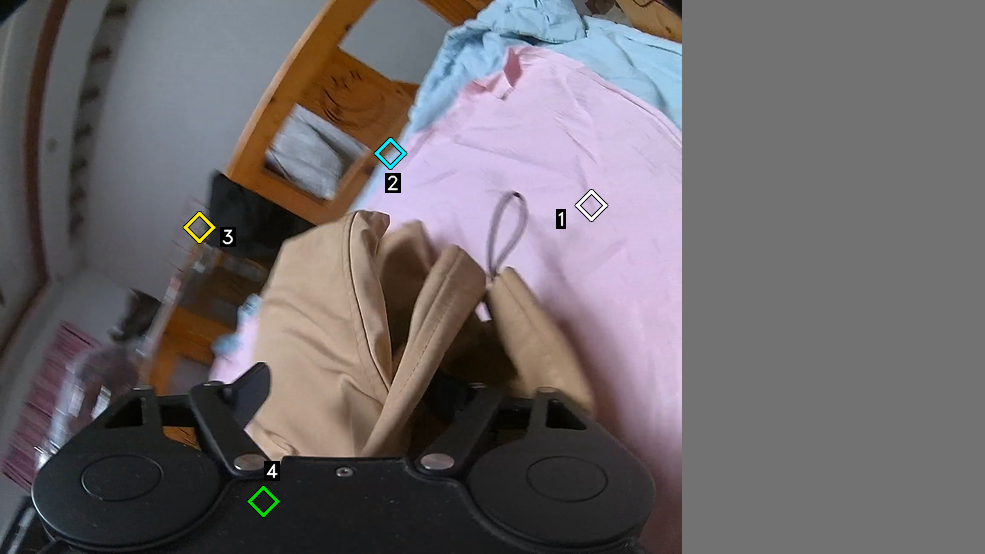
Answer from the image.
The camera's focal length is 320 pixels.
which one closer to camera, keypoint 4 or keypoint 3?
Keypoint 4.
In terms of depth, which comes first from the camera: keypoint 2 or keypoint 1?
Keypoint 1.
